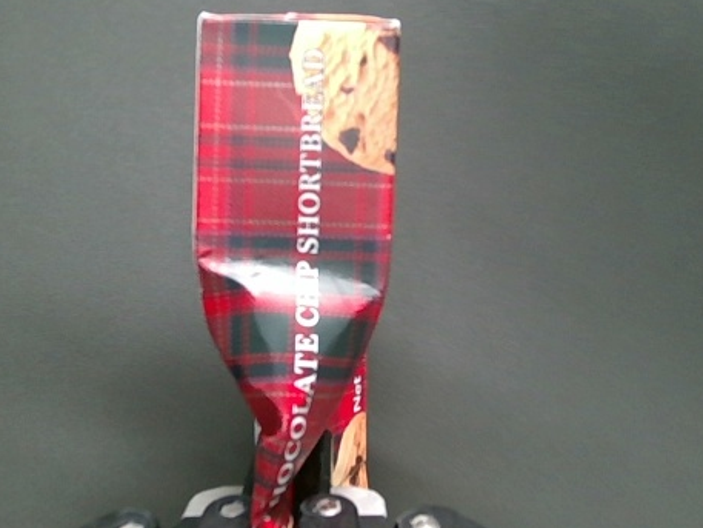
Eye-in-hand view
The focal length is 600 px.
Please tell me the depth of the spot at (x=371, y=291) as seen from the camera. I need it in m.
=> 0.11
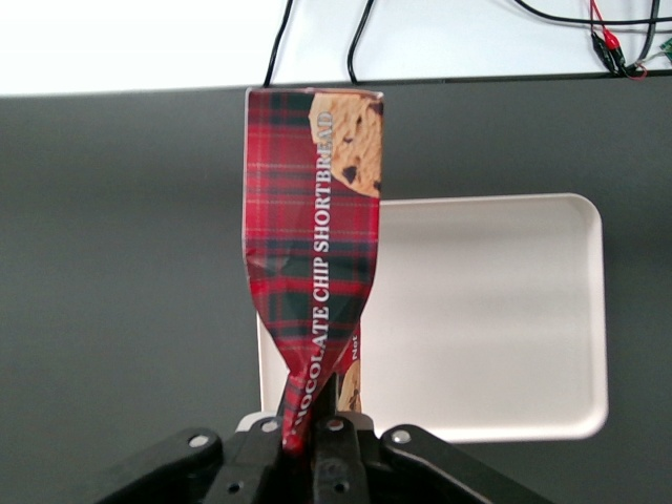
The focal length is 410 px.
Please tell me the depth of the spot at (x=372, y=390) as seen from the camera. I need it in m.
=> 0.44
